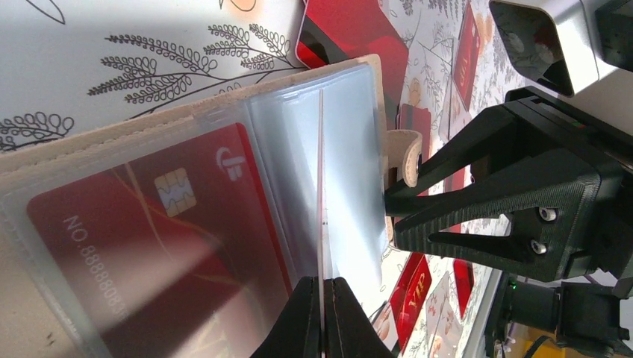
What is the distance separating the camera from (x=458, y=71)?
27.2 cm

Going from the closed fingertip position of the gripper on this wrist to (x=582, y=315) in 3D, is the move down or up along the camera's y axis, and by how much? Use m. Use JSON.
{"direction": "down", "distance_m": 0.144}

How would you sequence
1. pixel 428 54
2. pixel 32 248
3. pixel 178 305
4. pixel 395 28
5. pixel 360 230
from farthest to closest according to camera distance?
pixel 428 54
pixel 395 28
pixel 360 230
pixel 178 305
pixel 32 248

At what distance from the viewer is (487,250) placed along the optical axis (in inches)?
6.16

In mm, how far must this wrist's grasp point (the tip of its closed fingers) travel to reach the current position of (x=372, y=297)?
102

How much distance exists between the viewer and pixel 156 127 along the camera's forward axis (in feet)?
0.258

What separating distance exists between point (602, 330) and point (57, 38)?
562mm

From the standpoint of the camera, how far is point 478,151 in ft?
0.530

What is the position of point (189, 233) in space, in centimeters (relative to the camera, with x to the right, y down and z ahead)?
(-3.4, 1.5, 8.5)

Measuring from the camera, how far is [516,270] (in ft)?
0.515

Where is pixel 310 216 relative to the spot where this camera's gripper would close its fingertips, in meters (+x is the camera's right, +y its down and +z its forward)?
(-0.005, -0.020, 0.026)

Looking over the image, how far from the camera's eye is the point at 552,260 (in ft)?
0.485

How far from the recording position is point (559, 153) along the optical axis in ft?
0.434

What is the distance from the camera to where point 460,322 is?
34.0 cm

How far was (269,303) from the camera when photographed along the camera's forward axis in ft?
0.362

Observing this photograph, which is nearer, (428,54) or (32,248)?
(32,248)

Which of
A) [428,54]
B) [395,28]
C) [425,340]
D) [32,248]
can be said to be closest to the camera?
[32,248]

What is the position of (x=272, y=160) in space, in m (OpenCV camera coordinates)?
(-0.015, -0.006, 0.105)

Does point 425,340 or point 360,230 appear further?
point 425,340

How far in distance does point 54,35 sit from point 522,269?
0.633 ft

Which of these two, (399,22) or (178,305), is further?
(399,22)

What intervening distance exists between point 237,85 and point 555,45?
11.7 cm

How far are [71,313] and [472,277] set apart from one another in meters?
0.387

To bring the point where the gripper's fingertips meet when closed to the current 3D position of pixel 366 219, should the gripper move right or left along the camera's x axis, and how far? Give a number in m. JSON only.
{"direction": "right", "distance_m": 0.020}

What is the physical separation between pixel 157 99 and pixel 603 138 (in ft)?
0.565

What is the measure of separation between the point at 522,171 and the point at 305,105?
0.096 meters

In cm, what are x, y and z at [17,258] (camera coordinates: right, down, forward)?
(-5.7, 1.5, 6.1)
